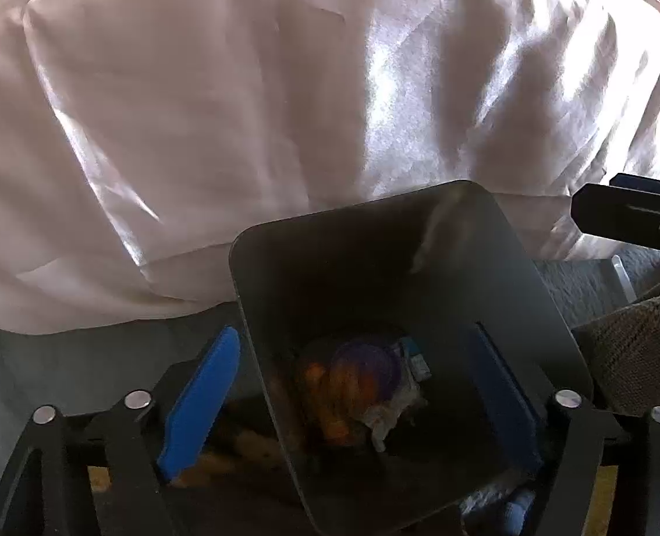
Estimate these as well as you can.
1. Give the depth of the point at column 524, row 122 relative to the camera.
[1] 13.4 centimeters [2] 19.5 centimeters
2
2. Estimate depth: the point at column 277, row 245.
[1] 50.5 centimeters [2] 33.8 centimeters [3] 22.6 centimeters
3
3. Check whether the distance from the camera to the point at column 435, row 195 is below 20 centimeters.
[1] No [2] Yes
1
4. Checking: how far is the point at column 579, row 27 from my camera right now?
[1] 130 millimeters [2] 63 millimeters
1
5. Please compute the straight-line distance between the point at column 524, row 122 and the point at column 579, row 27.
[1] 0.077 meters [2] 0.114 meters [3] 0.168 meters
1
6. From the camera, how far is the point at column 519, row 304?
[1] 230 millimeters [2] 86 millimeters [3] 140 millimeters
1
